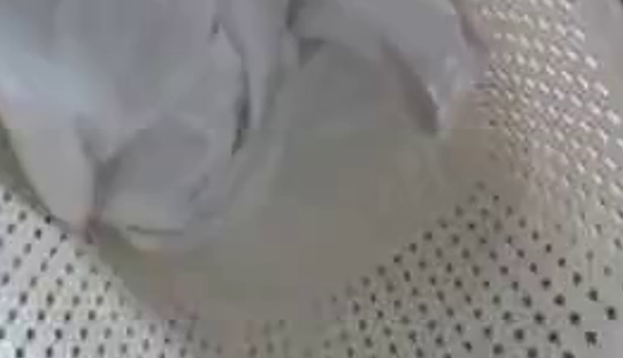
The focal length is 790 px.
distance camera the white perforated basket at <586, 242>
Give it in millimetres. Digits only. 323
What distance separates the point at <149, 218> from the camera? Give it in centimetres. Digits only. 38
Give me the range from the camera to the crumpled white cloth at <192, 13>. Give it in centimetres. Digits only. 34
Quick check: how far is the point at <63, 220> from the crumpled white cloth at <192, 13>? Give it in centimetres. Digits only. 12
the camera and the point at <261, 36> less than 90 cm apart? Yes.
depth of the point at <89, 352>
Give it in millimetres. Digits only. 347
